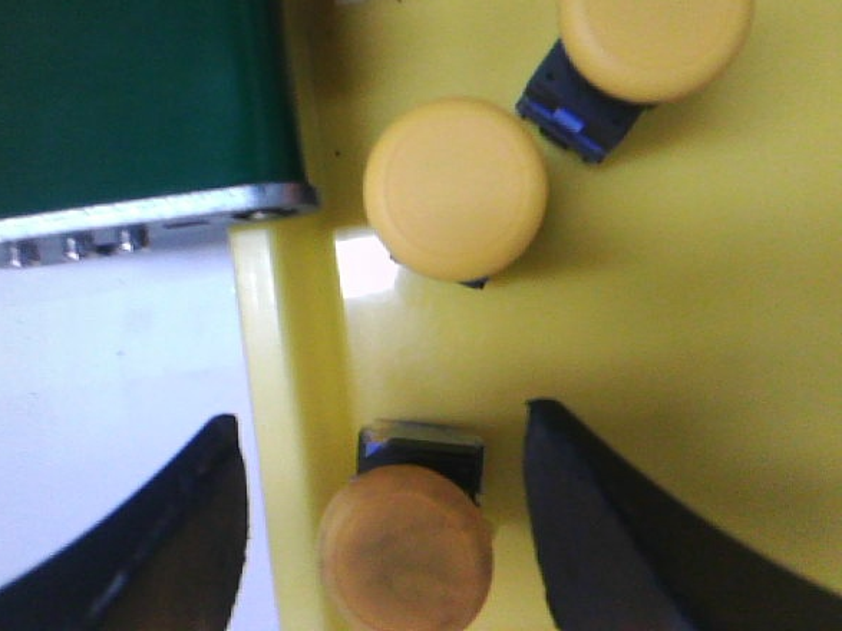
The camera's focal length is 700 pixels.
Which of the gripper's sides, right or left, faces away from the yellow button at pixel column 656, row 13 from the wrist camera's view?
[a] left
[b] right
a
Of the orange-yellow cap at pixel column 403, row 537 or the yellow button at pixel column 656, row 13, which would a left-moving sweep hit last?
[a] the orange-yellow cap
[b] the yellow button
a
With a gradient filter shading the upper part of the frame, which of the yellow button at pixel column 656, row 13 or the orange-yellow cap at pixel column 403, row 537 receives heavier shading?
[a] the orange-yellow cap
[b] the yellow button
b
